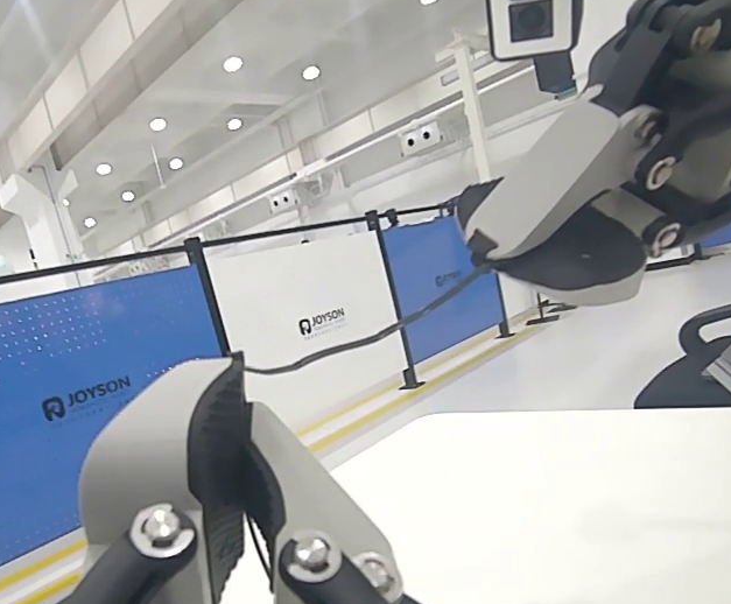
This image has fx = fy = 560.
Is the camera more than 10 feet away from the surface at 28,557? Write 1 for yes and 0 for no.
0
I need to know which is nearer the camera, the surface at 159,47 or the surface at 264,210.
The surface at 159,47
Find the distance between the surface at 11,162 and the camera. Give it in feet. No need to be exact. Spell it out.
Seventeen feet
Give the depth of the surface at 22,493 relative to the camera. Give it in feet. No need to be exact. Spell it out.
Six feet
